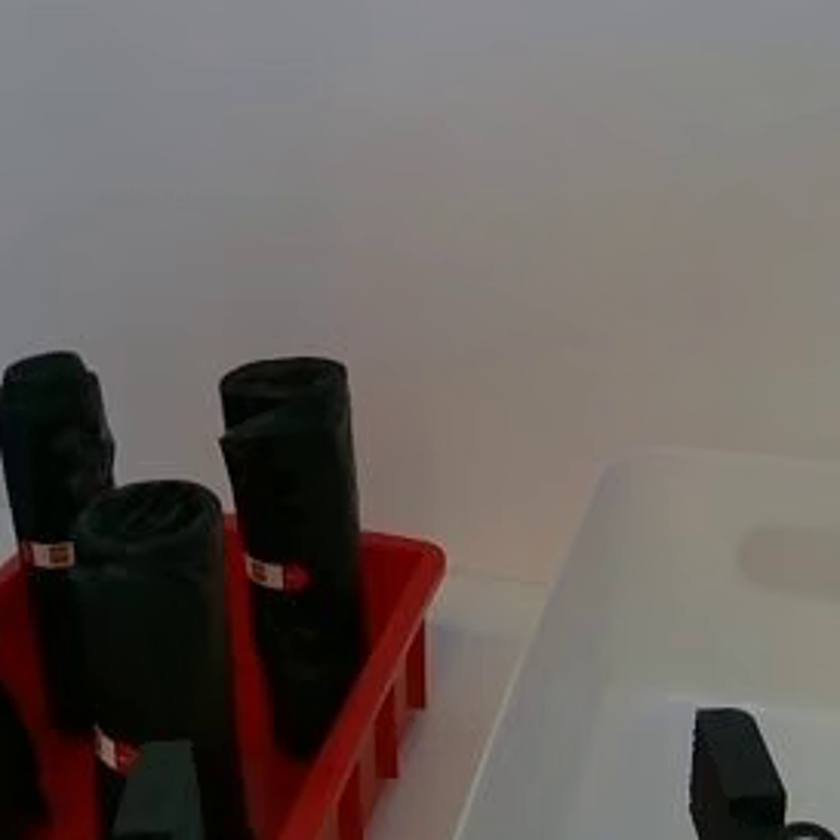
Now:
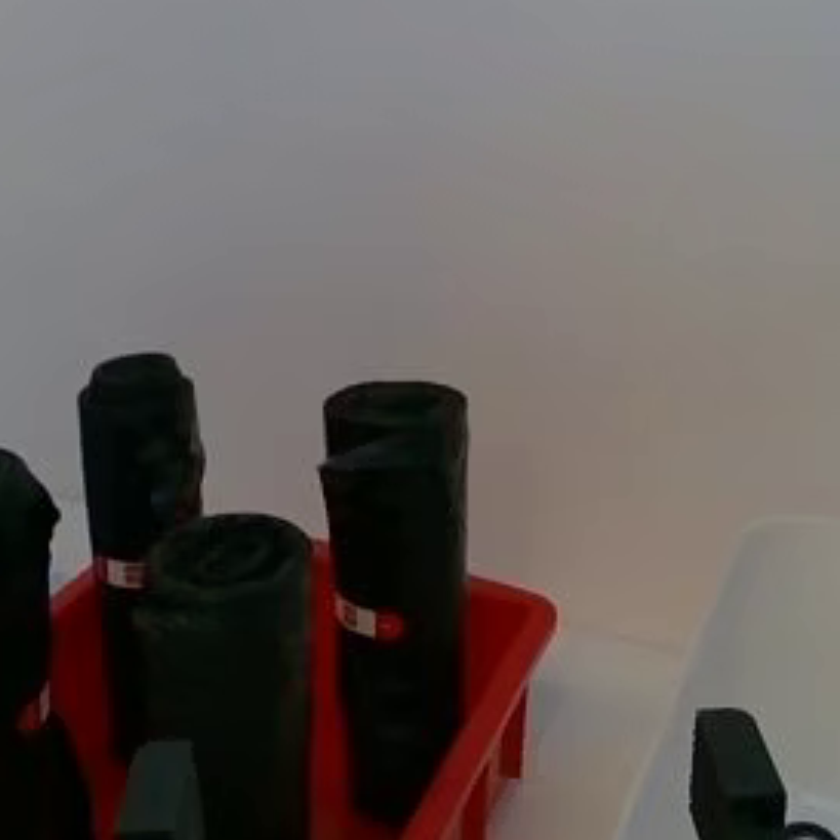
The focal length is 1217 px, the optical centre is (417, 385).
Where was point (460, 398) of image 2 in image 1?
[340, 368]
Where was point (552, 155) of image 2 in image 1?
[409, 145]
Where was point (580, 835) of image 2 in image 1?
[479, 750]
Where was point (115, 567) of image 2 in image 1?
[39, 550]
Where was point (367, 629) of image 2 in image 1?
[275, 582]
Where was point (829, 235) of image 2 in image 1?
[657, 201]
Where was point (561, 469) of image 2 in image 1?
[441, 430]
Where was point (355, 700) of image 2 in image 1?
[269, 647]
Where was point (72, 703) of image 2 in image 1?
[12, 670]
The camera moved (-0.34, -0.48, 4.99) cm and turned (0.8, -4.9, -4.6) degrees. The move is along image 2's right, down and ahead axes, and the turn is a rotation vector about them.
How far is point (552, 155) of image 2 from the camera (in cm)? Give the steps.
In image 1: (409, 145)
Lens distortion: small
With the camera's turn undone = (409, 145) rotated by (-0.8, 4.9, 4.6) degrees = (532, 166)
Disparity in x = 532 - 552 = -20 px
Pixels from centre = 532 - 417 = 115 px
Depth = (focal length · move right - pixels from centre · move ahead) / disparity = (1217 · (-0.34) - 115 · 4.99) / (-20) = (-413.78 - 573.85) / (-20) = -987.63 / (-20) = 49.4 cm
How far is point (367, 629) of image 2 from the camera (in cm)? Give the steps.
In image 1: (275, 582)
Lens distortion: small
With the camera's turn undone = (275, 582) rotated by (-0.8, 4.9, 4.6) degrees = (363, 590)
Disparity in y = 590 - 629 = -39 px
Pixels from centre = 590 - 385 = 205 px
Depth = (focal length · move down - pixels from centre · move ahead) / disparity = (1217 · (-0.48) - 205 · 4.99) / (-39) = (-584.16 - 1022.95) / (-39) = -1607.11 / (-39) = 41.2 cm
